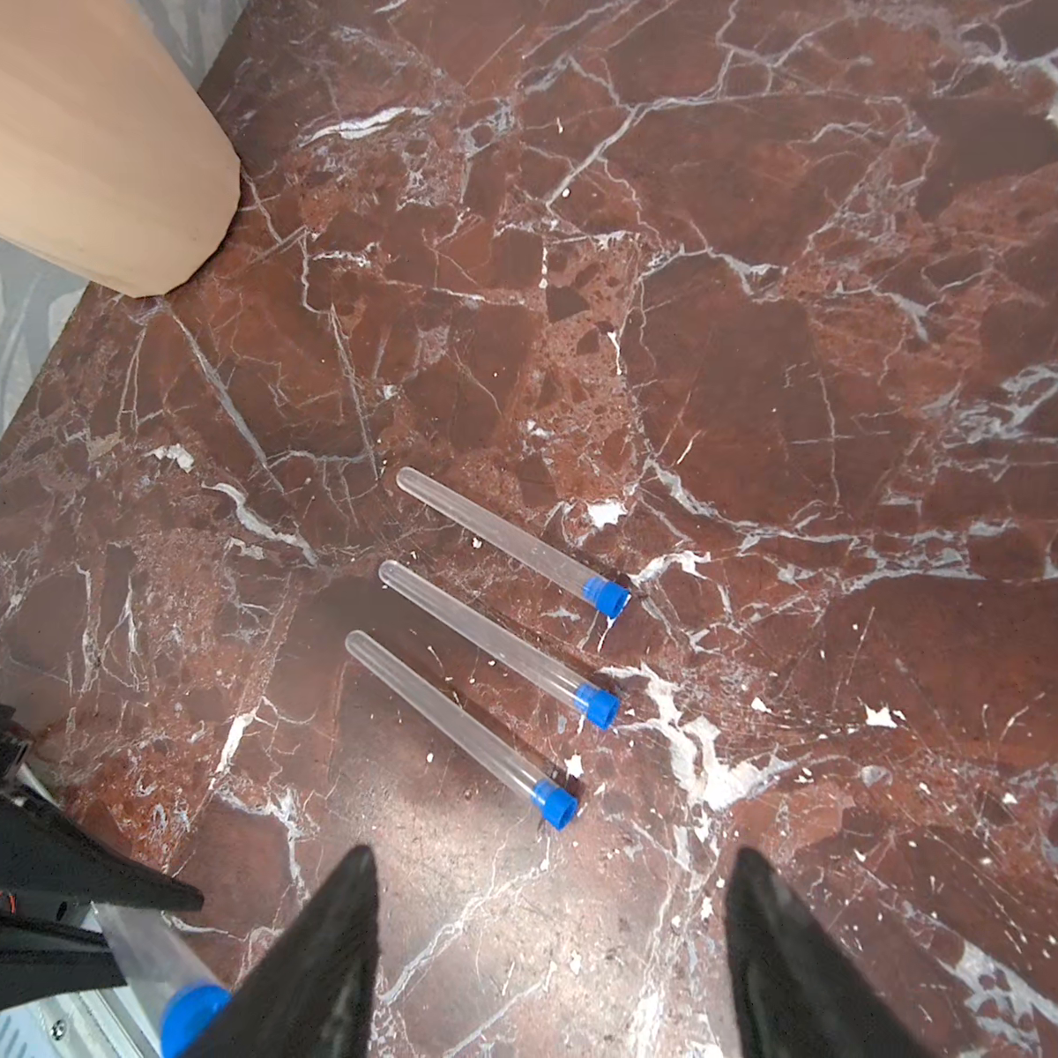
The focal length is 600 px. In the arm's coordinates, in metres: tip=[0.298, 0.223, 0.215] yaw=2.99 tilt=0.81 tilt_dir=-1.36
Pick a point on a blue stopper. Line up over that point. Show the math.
Blue stopper: at (188, 1008)
Going straight down, the gripper lands at: (700, 773)
Gap right in the picture ≈ -0.096 m
Gap up in the picture ≈ -0.038 m
Picture right, in the arm's axes = (cos(yaw), sin(yaw)) = (cos(2.99), sin(2.99)) = (-0.989, 0.151)
Picture up, in the arm's axes = (-sin(yaw), cos(yaw)) = (-0.151, -0.989)
Move = gap right × picture right + gap up × picture up = -0.096 × (-0.989, 0.151) + (-0.038) × (-0.151, -0.989) = (0.101, 0.023) m
Goal = tip + move = (0.298, 0.223) + (0.101, 0.023) = (0.399, 0.246) m
Distance to move = √(0.101² + 0.023²) = 0.104 m
Lined up to begin with (within 0.02 m)? 0.104 ≥ 0.02, so no
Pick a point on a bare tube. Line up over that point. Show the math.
Bare tube: at (552, 677)
Going straight down, the gripper lands at: (700, 773)
Gap right in the picture ≈ -0.072 m
Gap up in the picture ≈ 0.042 m
Picture right, in the arm's axes = (cos(yaw), sin(yaw)) = (cos(2.99), sin(2.99)) = (-0.989, 0.151)
Picture up, in the arm's axes = (-sin(yaw), cos(yaw)) = (-0.151, -0.989)
Move = gap right × picture right + gap up × picture up = -0.072 × (-0.989, 0.151) + 0.042 × (-0.151, -0.989) = (0.065, -0.052) m
Goal = tip + move = (0.298, 0.223) + (0.065, -0.052) = (0.363, 0.171) m
Distance to move = √(0.065² + (-0.052)²) = 0.083 m
Lined up to begin with (within 0.02 m)? 0.083 ≥ 0.02, so no
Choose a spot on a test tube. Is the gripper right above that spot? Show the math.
Test tube: at (523, 777)
Going straight down, the gripper lands at: (700, 773)
Gap right in the picture ≈ -0.090 m
Gap up in the picture ≈ -0.005 m
Picture right, in the arm's axes = (cos(yaw), sin(yaw)) = (cos(2.99), sin(2.99)) = (-0.989, 0.151)
Picture up, in the arm's axes = (-sin(yaw), cos(yaw)) = (-0.151, -0.989)
Move = gap right × picture right + gap up × picture up = -0.090 × (-0.989, 0.151) + (-0.005) × (-0.151, -0.989) = (0.090, -0.009) m
Goal = tip + move = (0.298, 0.223) + (0.090, -0.009) = (0.388, 0.214) m
Distance to move = √(0.090² + (-0.009)²) = 0.090 m
Lined up (within 0.02 m)? 0.090 ≥ 0.02, so no
